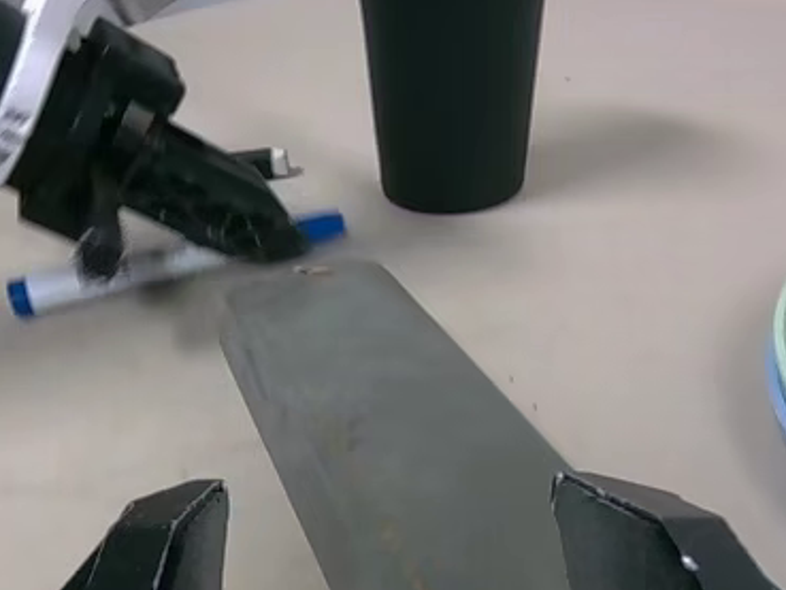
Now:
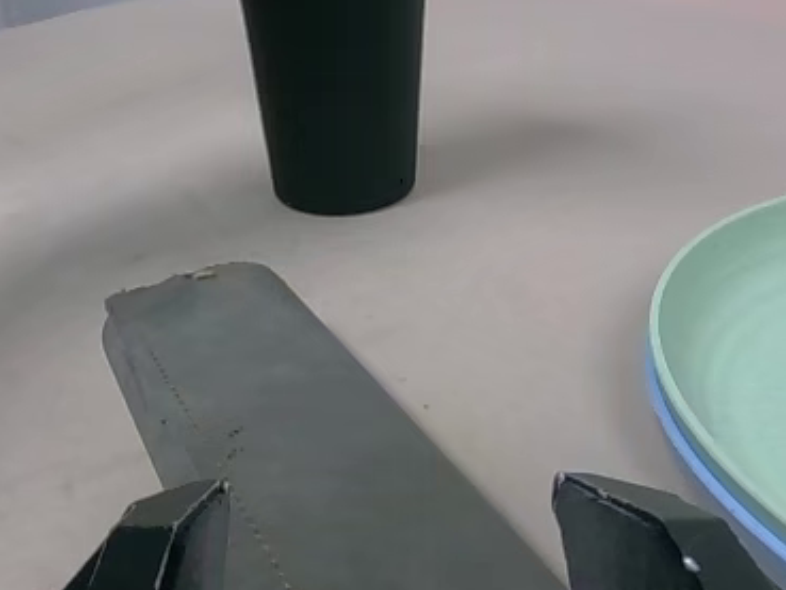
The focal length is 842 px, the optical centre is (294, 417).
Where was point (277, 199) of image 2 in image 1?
[386, 197]
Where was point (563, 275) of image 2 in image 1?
[679, 281]
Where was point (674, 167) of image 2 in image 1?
out of view
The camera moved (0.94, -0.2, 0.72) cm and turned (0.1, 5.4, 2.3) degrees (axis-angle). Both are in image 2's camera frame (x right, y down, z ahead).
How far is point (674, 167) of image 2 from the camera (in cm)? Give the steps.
In image 1: out of view, so can't triangulate
Depth ~ 34.5 cm
